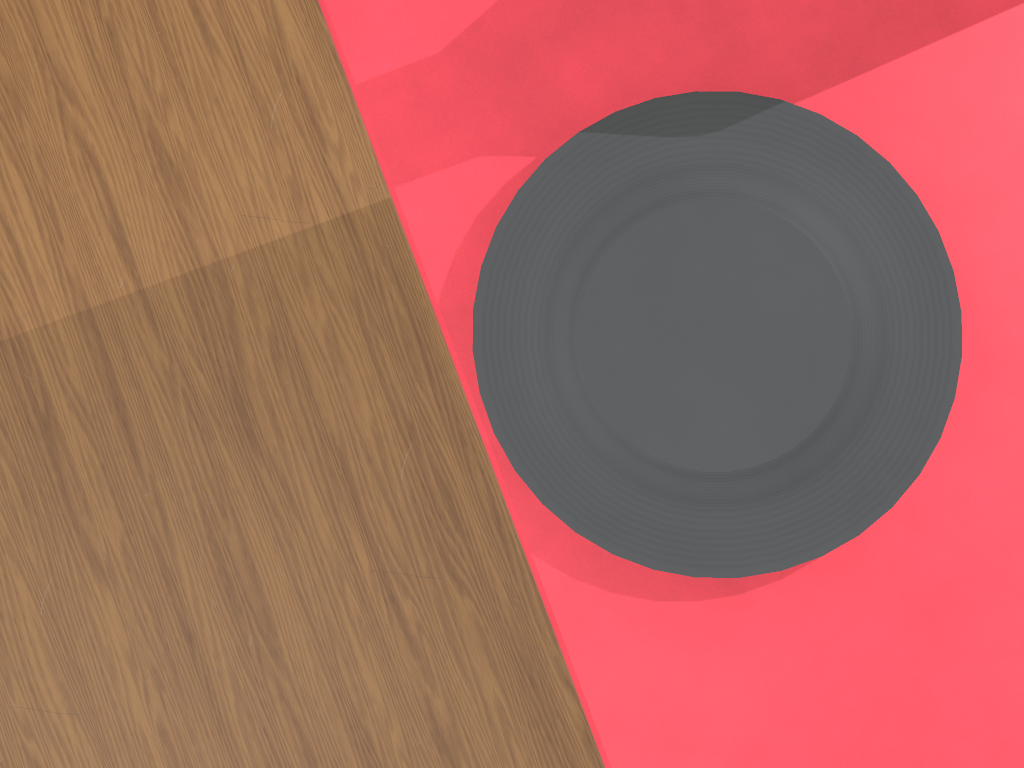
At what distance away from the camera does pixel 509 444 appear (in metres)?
0.74

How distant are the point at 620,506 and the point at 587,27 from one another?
18.4cm

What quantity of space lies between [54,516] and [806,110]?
0.97 metres

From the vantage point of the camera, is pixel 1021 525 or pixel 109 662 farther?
pixel 109 662

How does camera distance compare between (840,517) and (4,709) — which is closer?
(840,517)

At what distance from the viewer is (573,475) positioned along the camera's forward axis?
2.424 feet

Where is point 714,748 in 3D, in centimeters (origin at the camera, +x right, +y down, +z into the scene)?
(7.5, 13.5, 74.2)

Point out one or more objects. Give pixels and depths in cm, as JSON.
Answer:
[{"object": "plate", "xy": [717, 334], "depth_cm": 75.2}]

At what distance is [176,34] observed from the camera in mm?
1604

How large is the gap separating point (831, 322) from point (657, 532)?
104mm

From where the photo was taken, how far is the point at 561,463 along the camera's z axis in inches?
29.10

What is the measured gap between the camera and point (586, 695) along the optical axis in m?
0.74

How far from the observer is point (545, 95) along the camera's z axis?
76.3cm

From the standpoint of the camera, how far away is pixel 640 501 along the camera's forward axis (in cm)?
73.9

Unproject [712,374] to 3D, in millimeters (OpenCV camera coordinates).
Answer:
(75, -4, 750)

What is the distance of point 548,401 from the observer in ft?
2.44

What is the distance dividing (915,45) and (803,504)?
18.2 cm
